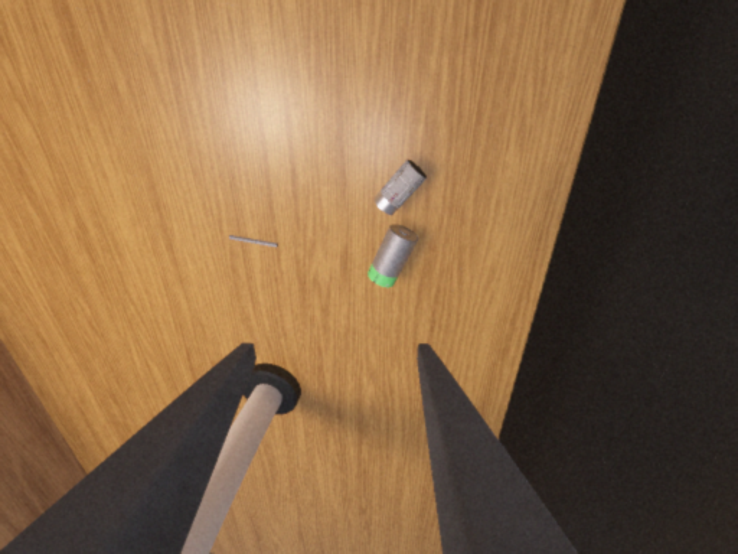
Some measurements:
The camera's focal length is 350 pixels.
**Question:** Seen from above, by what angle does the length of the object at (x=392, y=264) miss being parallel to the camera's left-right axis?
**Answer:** Approx. 68°.

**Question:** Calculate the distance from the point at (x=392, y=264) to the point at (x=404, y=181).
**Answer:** Approx. 0.085 m.

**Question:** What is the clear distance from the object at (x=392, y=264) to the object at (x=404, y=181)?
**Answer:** Approx. 0.012 m.

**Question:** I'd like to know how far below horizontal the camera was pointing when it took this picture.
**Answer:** Approx. 59°.

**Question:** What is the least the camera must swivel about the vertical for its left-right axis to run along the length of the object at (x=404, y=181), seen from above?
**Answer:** Approx. 51°.

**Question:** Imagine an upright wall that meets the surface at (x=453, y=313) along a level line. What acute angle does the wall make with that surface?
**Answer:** Approx. 90°.

